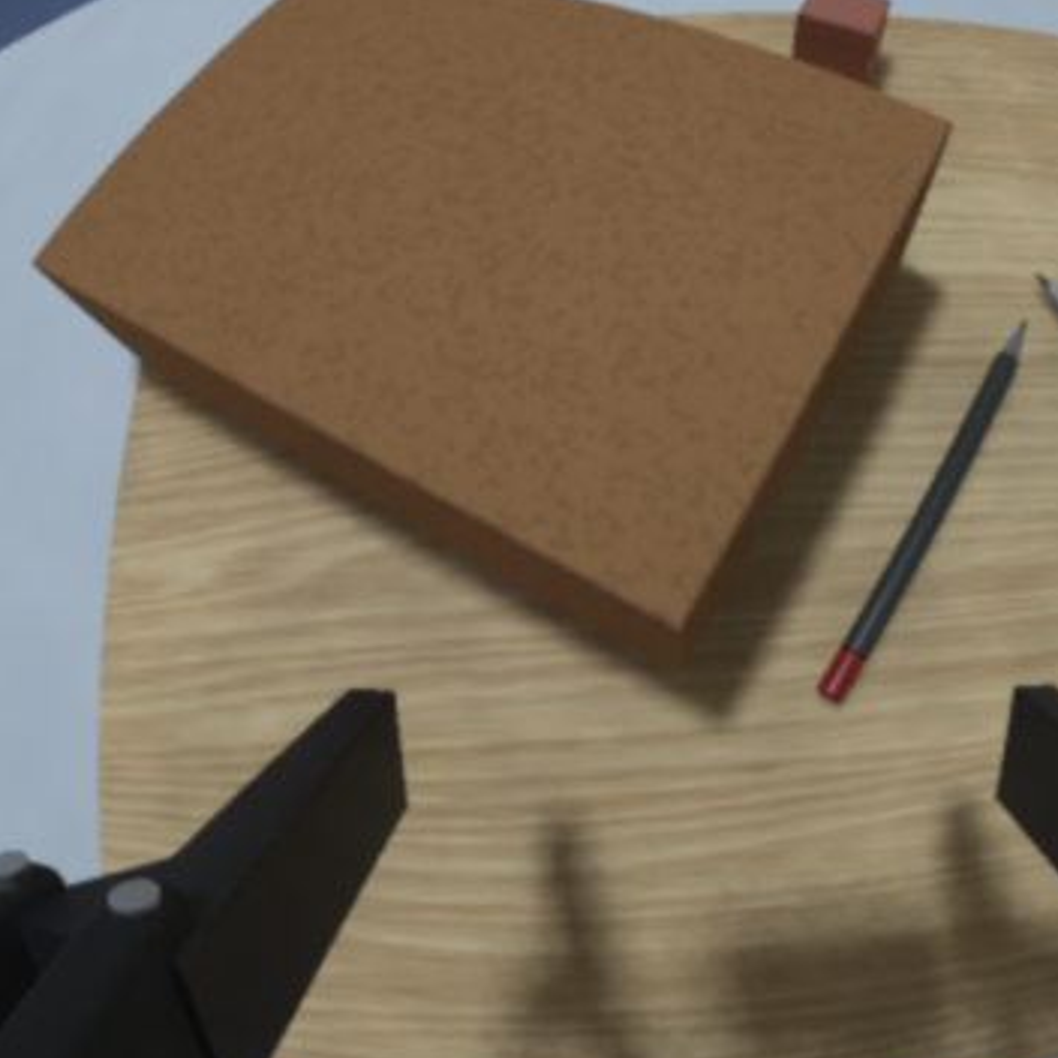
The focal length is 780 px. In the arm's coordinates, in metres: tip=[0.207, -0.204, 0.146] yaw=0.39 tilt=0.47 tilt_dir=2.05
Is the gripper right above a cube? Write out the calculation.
Cube: pixel (840, 28)
Where the gripper would land: (698, 763)
Offset right in the image ≈ 0.055 m
Offset up in the image ≈ 0.231 m
Image right, in the arm's axes = (cos(yaw), sin(yaw)) = (cos(0.39), sin(0.39)) = (0.925, 0.380)
Image up, in the arm's axes = (-sin(yaw), cos(yaw)) = (-0.380, 0.925)
Move = offset right × image right + offset up × image up = 0.055 × (0.925, 0.380) + 0.231 × (-0.380, 0.925) = (-0.037, 0.235) m
New position = tip + move = (0.207, -0.204) + (-0.037, 0.235) = (0.170, 0.031) m
Distance to move = √((-0.037)² + 0.235²) = 0.238 m
Lined up (within 0.02 m)? 0.238 ≥ 0.02, so no
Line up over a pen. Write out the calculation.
Pen: pixel (921, 527)
Where the gripper would land: (698, 763)
Offset right in the image ≈ 0.058 m
Offset up in the image ≈ 0.056 m
Image right, in the arm's axes = (cos(yaw), sin(yaw)) = (cos(0.39), sin(0.39)) = (0.925, 0.380)
Image up, in the arm's axes = (-sin(yaw), cos(yaw)) = (-0.380, 0.925)
Move = offset right × image right + offset up × image up = 0.058 × (0.925, 0.380) + 0.056 × (-0.380, 0.925) = (0.032, 0.074) m
New position = tip + move = (0.207, -0.204) + (0.032, 0.074) = (0.239, -0.130) m
Distance to move = √(0.032² + 0.074²) = 0.081 m
Lined up to begin with (within 0.02 m)? 0.081 ≥ 0.02, so no
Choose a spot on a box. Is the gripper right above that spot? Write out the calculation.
Box: pixel (515, 269)
Where the gripper would land: (698, 763)
Offset right in the image ≈ -0.037 m
Offset up in the image ≈ 0.097 m
Image right, in the arm's axes = (cos(yaw), sin(yaw)) = (cos(0.39), sin(0.39)) = (0.925, 0.380)
Image up, in the arm's axes = (-sin(yaw), cos(yaw)) = (-0.380, 0.925)
Move = offset right × image right + offset up × image up = -0.037 × (0.925, 0.380) + 0.097 × (-0.380, 0.925) = (-0.071, 0.076) m
New position = tip + move = (0.207, -0.204) + (-0.071, 0.076) = (0.136, -0.128) m
Distance to move = √((-0.071)² + 0.076²) = 0.104 m
Lined up (within 0.02 m)? 0.104 ≥ 0.02, so no
